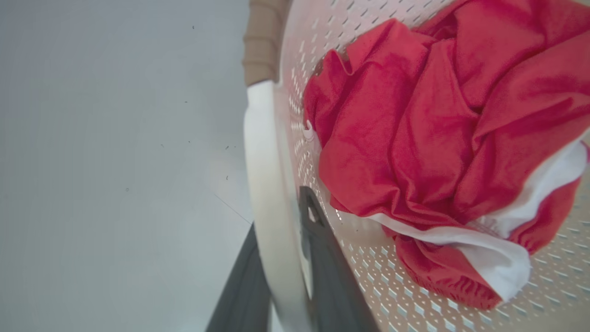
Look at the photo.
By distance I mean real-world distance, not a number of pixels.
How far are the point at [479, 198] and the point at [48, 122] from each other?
I'd say 39 cm.
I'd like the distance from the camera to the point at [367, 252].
Roughly 21 cm.
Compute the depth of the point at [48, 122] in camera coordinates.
Its depth is about 22 cm.
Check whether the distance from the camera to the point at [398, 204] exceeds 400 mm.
Nope.
